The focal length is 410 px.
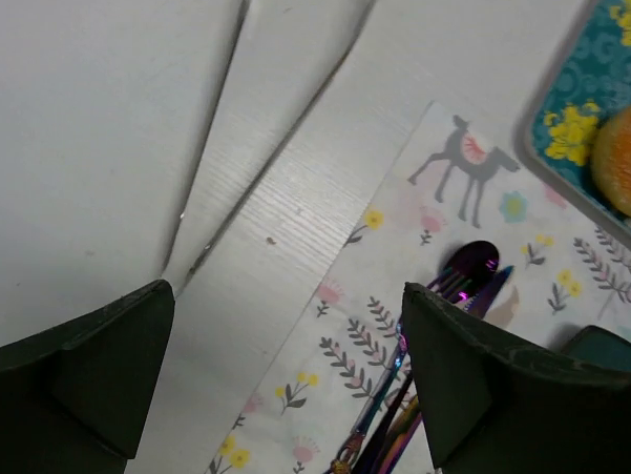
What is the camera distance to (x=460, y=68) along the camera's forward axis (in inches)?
13.93

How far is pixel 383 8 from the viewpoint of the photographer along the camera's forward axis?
340 millimetres

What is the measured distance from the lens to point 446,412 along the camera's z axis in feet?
0.339

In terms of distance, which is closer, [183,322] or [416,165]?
[183,322]

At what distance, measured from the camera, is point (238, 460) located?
0.287 meters

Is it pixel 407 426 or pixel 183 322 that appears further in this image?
pixel 407 426

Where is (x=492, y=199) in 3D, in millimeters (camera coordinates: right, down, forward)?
(150, -32, 353)

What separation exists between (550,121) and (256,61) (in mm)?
245

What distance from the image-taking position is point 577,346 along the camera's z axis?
334 millimetres

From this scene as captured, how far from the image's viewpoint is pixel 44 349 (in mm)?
82

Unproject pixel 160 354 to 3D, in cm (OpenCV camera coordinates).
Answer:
(-5.1, 3.9, 13.2)

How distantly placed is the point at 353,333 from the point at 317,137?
152mm

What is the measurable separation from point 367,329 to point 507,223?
0.502 feet

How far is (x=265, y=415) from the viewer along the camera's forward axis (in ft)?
0.963

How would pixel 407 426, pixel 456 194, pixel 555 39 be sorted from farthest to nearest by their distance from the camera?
1. pixel 555 39
2. pixel 456 194
3. pixel 407 426

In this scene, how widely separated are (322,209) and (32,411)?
0.838 ft

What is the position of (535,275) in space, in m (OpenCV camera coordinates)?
(0.190, 0.034, 0.360)

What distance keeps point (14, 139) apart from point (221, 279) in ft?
0.539

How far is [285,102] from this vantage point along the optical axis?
313 millimetres

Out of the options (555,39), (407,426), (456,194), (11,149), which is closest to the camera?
(11,149)

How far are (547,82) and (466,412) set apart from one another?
359 mm

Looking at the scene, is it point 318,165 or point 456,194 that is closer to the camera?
point 318,165

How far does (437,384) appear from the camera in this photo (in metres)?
0.111
